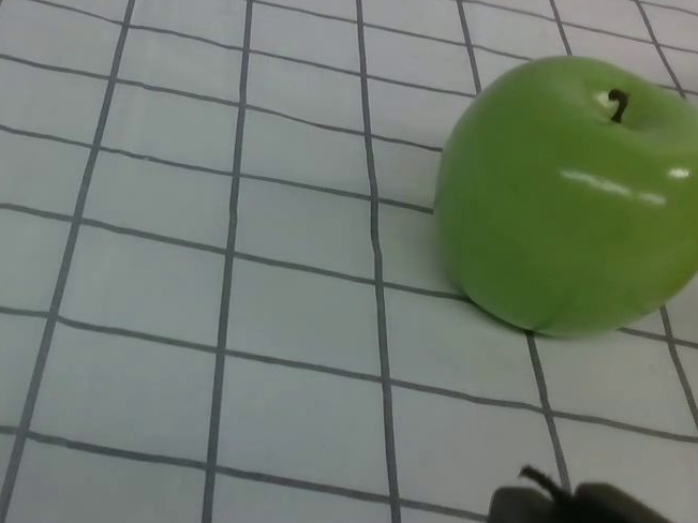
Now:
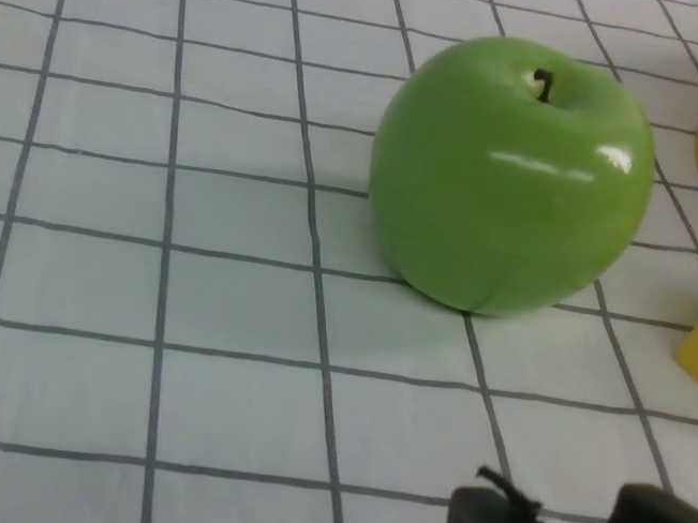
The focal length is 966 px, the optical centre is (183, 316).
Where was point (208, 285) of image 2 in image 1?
[271, 294]
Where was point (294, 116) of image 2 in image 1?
[358, 129]
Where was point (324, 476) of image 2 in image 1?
[383, 489]
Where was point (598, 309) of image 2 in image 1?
[664, 334]
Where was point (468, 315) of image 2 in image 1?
[531, 335]
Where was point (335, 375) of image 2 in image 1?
[395, 389]
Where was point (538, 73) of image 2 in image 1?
[613, 93]
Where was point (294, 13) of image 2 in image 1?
[359, 26]
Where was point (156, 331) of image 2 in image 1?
[218, 338]
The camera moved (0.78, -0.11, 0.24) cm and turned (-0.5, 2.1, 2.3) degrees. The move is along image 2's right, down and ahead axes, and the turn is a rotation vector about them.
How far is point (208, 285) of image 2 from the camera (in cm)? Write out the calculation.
Match in image 1: (271, 294)
Lens distortion: small
With the camera's turn undone = (271, 294) rotated by (0.5, -2.1, -2.3) degrees = (234, 283)
Disparity in x = 234 − 208 = 26 px
Pixels from centre = 234 − 183 = 51 px
Depth = (focal length × move right − pixels from centre × move ahead) ÷ disparity = (966 × 0.78 − 51 × 0.24) ÷ 26 = (753.48 − 12.24) ÷ 26 = 741.24 ÷ 26 = 28.5 cm
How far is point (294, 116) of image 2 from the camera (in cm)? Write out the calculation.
Match in image 1: (358, 129)
Lens distortion: small
With the camera's turn undone = (358, 129) rotated by (0.5, -2.1, -2.3) degrees = (314, 115)
Disparity in x = 314 − 294 = 20 px
Pixels from centre = 314 − 183 = 131 px
Depth = (focal length × move right − pixels from centre × move ahead) ÷ disparity = (966 × 0.78 − 131 × 0.24) ÷ 20 = (753.48 − 31.44) ÷ 20 = 722.04 ÷ 20 = 36.1 cm
